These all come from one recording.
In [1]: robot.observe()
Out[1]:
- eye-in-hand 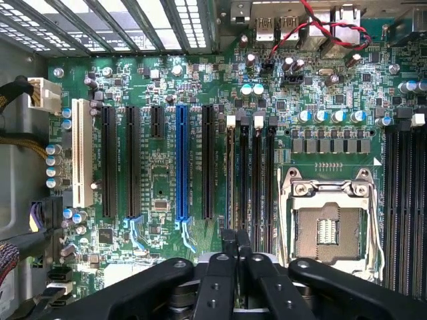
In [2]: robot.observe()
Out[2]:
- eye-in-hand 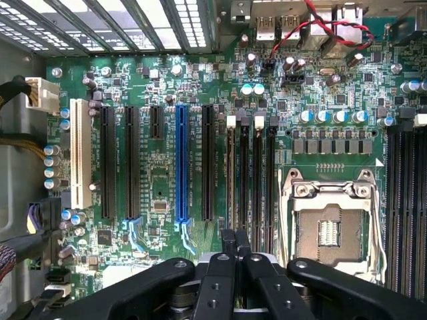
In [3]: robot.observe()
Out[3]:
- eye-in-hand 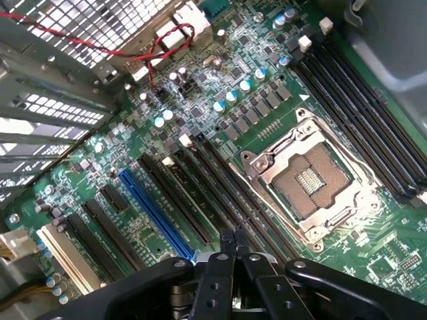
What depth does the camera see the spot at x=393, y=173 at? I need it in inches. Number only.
8
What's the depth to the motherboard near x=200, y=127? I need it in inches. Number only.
9
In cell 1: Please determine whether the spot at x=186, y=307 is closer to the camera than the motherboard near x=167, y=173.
Yes.
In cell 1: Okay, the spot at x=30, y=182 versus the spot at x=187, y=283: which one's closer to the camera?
spot at x=187, y=283
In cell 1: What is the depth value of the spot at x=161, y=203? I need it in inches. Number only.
9
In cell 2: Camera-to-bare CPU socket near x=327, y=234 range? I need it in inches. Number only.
8
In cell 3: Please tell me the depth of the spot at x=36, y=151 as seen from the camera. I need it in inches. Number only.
7
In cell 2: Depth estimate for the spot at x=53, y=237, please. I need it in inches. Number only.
8
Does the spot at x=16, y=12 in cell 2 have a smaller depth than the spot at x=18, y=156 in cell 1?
Yes.
